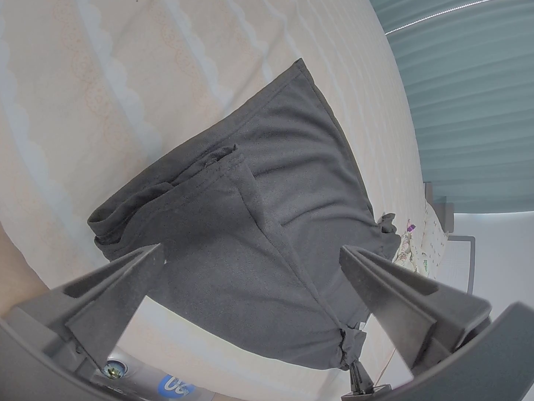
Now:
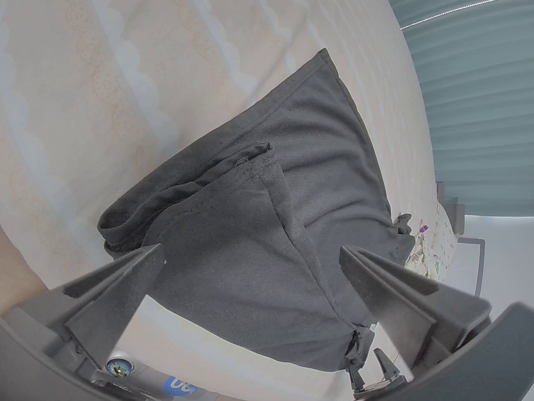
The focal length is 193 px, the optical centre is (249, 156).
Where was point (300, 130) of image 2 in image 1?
[275, 136]
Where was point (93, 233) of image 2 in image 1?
[86, 230]
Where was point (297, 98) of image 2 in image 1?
[273, 106]
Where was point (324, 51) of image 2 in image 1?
[300, 61]
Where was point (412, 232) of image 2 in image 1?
[398, 231]
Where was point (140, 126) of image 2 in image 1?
[128, 135]
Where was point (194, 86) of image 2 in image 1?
[176, 99]
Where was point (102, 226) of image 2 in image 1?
[91, 220]
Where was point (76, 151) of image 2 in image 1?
[73, 157]
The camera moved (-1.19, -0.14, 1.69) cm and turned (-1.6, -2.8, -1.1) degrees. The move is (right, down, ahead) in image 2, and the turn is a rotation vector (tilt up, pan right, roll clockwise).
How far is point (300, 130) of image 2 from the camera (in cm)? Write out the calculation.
In image 1: (275, 136)
Lens distortion: small
Without the rotation = (275, 136) rotated by (1.6, 2.8, 1.1) degrees = (285, 131)
Disparity in x = 285 - 300 = -15 px
Pixels from centre = 285 - 249 = 36 px
Depth = (focal length * move right - pixels from centre * move ahead) / disparity = (193 * (-1.19) - 36 * 1.69) / (-15) = (-229.67 - 60.84) / (-15) = -290.51 / (-15) = 19.4 cm
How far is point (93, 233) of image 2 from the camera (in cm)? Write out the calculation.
In image 1: (86, 230)
Lens distortion: too large to triangulate
Depth ~ 9.1 cm
